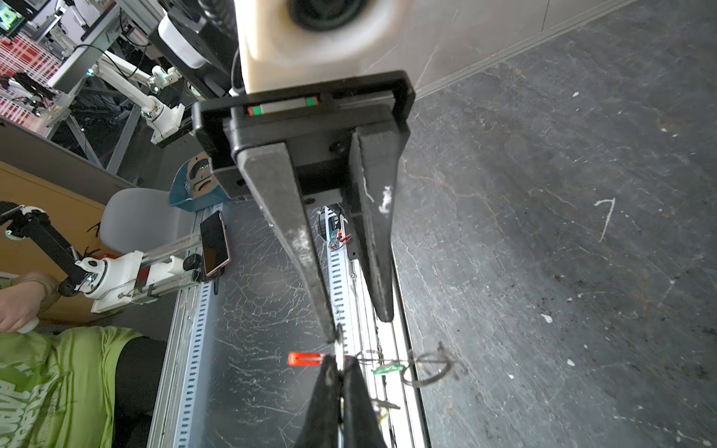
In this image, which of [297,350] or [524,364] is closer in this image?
[524,364]

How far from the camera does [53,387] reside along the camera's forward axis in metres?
0.60

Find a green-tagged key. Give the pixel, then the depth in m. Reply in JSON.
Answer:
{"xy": [387, 369], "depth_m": 0.399}

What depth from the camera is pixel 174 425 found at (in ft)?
1.72

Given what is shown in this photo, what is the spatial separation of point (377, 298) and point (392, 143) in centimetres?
6.6

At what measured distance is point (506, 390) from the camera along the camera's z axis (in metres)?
0.34

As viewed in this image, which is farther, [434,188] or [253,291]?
[253,291]

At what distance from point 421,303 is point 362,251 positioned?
0.34 meters

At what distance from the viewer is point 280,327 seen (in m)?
0.51

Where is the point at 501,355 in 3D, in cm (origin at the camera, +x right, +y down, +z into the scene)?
(22.4, 17.3, 35.3)

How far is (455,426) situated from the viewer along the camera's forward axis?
1.129 ft

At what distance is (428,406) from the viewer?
36.5cm

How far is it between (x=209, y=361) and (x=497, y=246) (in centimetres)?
61.3

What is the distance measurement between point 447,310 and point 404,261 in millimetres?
104

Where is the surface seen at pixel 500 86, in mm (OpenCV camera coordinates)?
(329, -268, 521)

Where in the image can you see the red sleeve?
(304, 358)

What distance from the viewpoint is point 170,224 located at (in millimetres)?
984

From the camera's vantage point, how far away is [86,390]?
627 mm

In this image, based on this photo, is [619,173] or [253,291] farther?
[253,291]
